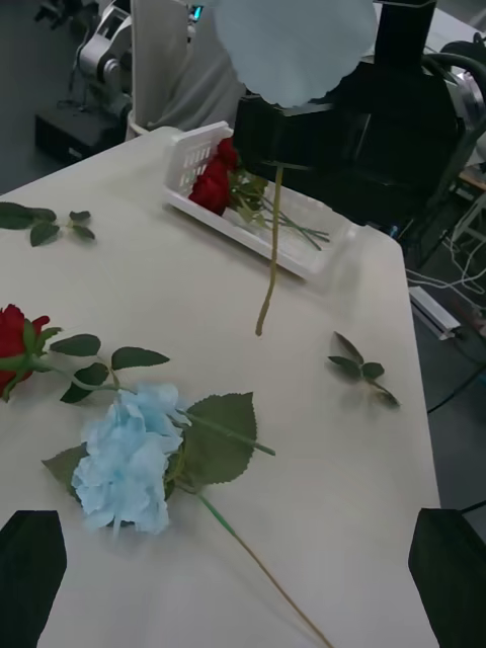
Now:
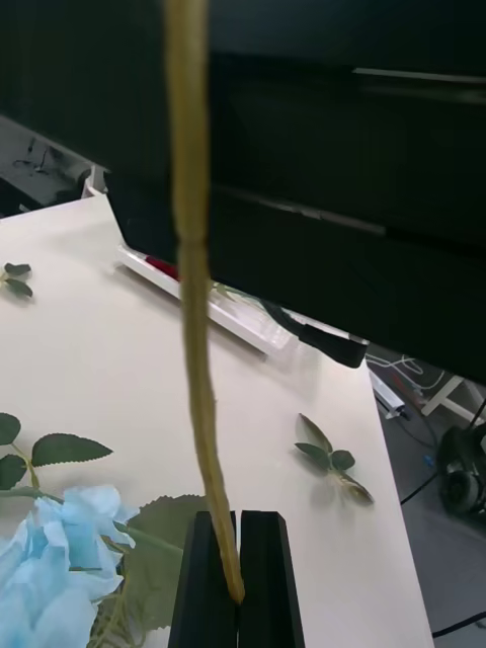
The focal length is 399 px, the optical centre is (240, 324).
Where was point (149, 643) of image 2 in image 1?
[207, 491]
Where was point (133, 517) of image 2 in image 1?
[189, 408]
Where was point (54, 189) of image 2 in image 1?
[99, 128]
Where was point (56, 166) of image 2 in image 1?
[98, 103]
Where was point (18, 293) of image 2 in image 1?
[83, 236]
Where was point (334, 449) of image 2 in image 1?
[365, 361]
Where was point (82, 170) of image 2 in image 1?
[123, 105]
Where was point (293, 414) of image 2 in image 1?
[328, 332]
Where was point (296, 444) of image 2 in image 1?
[329, 357]
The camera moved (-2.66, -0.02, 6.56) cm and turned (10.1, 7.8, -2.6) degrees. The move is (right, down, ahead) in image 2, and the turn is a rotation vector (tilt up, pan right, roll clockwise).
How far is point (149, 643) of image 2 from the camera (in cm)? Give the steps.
In image 1: (207, 491)
Lens distortion: too large to triangulate
Depth ≈ 27.6 cm
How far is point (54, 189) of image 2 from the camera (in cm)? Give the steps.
In image 1: (99, 128)
Lens distortion: small
Corrected for the turn = (99, 128) rotated by (-10.1, -7.8, 2.6) degrees = (55, 194)
Disparity in y = 194 − 189 = 5 px, too small to triangulate
Depth ≈ 230.4 cm
